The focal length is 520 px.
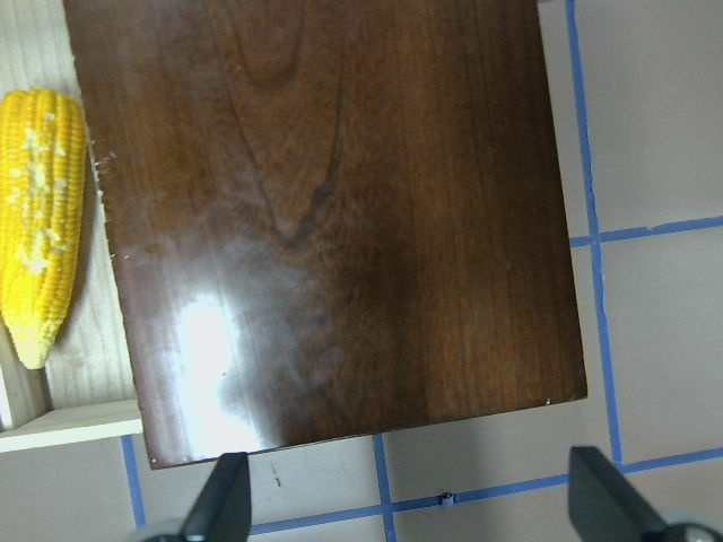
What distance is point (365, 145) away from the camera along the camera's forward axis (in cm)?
29.5

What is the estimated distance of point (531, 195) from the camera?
303 millimetres

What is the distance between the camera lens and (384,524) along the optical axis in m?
0.529

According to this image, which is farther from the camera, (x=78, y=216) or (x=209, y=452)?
(x=78, y=216)

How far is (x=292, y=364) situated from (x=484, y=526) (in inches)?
13.97

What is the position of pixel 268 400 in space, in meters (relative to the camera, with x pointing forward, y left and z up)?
(0.301, 0.055, -0.073)

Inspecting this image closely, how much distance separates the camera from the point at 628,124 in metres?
0.524

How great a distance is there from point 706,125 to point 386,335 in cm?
44.5

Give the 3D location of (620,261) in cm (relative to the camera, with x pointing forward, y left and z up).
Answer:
(53.2, -26.0, 1.2)

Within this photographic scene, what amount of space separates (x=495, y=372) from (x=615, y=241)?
0.299 meters

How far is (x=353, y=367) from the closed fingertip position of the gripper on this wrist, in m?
0.144

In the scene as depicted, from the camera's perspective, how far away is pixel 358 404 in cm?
30.4

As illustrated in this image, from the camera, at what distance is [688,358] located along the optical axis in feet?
1.781

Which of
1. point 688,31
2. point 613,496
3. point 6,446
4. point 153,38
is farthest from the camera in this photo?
point 688,31

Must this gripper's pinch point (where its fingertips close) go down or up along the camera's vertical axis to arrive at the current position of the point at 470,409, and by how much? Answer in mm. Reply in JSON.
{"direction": "down", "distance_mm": 23}

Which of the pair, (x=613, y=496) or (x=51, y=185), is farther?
(x=51, y=185)

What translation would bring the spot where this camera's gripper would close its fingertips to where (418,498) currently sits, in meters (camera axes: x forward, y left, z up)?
(0.370, -0.042, -0.171)

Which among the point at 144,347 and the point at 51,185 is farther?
the point at 51,185

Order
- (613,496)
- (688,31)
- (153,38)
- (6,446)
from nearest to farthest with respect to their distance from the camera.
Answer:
(613,496), (153,38), (6,446), (688,31)

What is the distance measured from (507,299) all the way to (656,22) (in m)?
0.399

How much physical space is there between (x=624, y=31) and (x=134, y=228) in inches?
19.55

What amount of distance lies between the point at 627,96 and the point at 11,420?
23.40 inches

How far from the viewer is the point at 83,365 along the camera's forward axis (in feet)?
1.247

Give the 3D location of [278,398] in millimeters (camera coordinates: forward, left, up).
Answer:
(302, 50, -72)

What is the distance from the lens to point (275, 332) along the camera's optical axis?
0.299m

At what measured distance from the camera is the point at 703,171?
1.746 feet

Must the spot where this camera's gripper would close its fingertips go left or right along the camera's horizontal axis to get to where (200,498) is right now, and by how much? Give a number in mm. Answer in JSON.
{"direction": "left", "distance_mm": 50}
